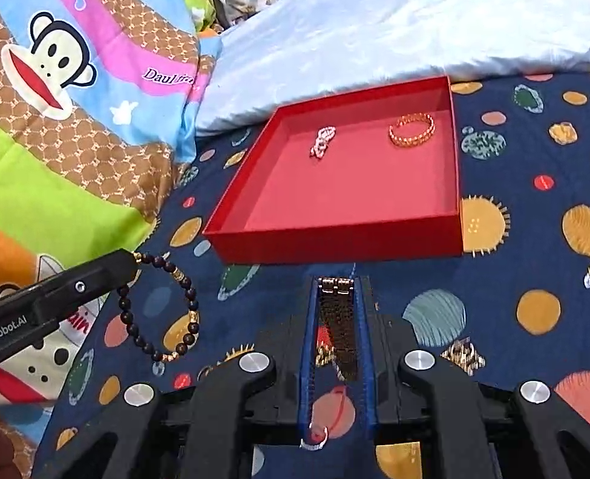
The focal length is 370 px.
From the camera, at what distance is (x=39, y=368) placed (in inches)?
14.31

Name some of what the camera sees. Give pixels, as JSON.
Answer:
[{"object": "gold link bracelet", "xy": [340, 323]}, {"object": "dark beaded bracelet", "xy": [165, 311]}]

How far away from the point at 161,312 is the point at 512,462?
385 millimetres

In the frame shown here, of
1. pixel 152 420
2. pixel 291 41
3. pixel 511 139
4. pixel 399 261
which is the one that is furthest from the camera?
pixel 291 41

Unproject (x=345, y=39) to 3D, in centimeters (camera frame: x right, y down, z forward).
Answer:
(9.0, -37.5, 63.1)

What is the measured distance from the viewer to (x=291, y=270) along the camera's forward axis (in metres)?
0.357

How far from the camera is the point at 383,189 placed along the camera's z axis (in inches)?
14.97

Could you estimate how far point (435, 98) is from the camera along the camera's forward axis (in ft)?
1.383

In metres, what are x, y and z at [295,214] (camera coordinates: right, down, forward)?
(0.000, -0.027, 0.409)

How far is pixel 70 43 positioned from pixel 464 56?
27.08 inches

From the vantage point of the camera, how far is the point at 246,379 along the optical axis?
7.4cm

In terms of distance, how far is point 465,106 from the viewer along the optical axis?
1.376 ft

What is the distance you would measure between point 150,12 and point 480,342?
3.022 ft

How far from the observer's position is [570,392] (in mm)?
181

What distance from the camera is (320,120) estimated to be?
19.58 inches

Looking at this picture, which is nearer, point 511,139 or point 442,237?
point 442,237

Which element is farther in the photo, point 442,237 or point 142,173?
point 142,173

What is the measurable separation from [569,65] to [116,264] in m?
0.573
